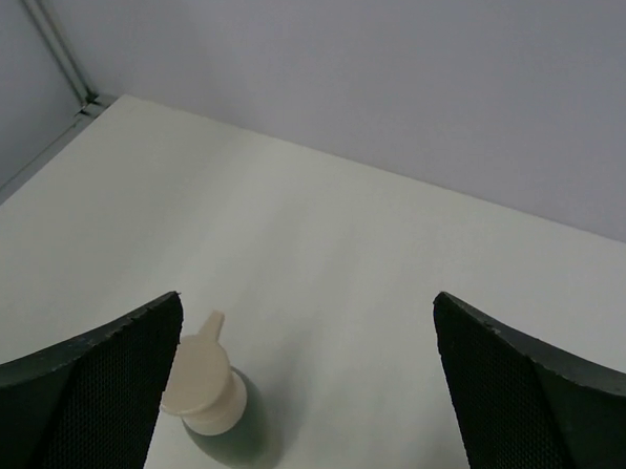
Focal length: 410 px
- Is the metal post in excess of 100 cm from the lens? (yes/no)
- no
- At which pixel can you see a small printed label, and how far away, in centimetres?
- This photo doesn't show any small printed label.
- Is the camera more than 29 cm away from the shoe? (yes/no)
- I can't spot any shoe.
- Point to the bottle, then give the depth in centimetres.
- 206,392, 23.1 cm
